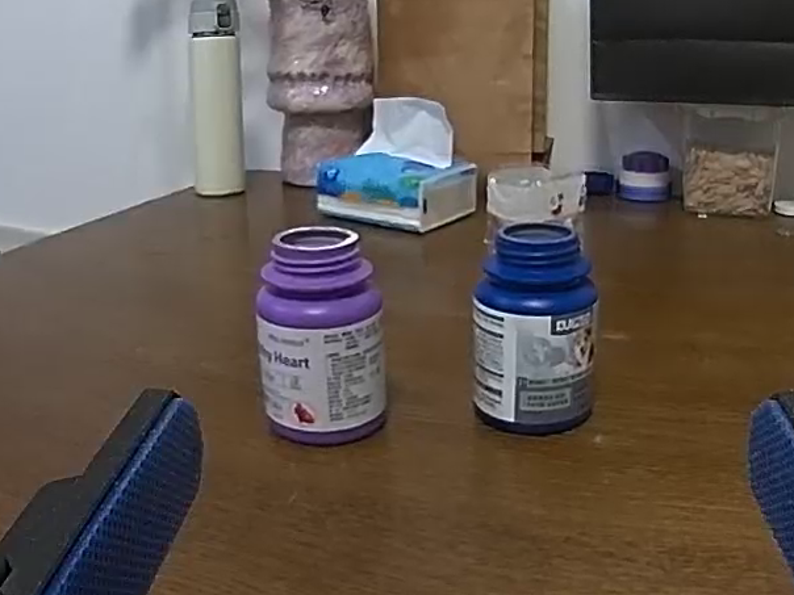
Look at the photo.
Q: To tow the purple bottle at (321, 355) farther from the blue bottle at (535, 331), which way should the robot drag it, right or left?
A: left
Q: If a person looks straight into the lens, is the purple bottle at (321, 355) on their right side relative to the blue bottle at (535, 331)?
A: yes
